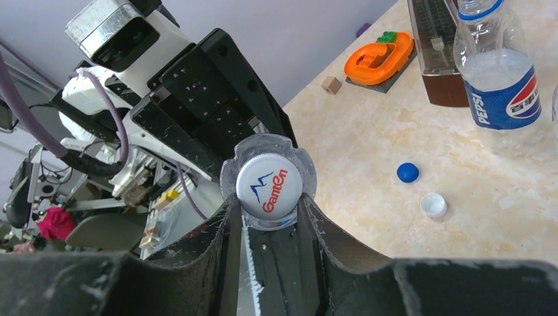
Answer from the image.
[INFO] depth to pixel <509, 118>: 12 in
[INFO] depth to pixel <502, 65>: 10 in
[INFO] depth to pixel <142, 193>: 60 in
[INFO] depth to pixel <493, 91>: 11 in
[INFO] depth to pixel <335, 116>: 25 in
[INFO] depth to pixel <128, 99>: 14 in
